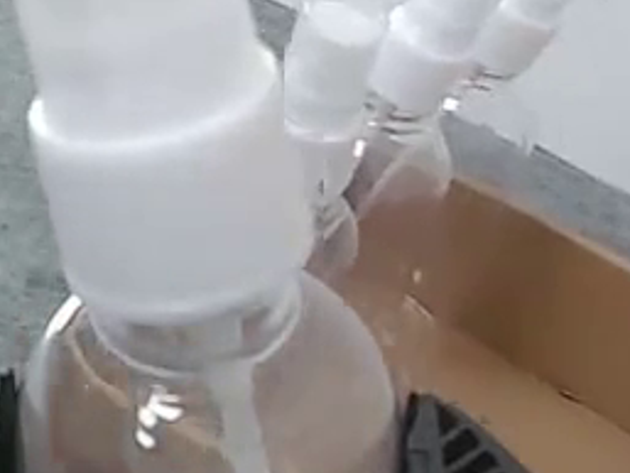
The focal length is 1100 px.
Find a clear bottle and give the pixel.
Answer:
[209,432]

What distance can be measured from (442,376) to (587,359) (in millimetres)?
47

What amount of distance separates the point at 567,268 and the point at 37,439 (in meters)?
0.278

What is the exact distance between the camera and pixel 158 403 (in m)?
0.111

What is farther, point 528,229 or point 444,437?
point 528,229

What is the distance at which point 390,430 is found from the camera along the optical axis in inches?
4.94

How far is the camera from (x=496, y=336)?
0.395 m

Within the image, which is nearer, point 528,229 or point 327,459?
point 327,459

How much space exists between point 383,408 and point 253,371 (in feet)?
0.064

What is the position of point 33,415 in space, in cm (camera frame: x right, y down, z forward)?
(-3.1, 2.0, 12.1)

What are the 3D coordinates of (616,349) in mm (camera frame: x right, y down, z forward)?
(95, 36, 376)

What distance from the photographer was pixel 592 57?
1.739 feet

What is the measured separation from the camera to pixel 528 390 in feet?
1.267

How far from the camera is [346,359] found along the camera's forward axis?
12.2cm

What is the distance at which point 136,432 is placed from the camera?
112 millimetres

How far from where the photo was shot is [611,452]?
0.373 m

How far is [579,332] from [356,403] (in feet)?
0.889
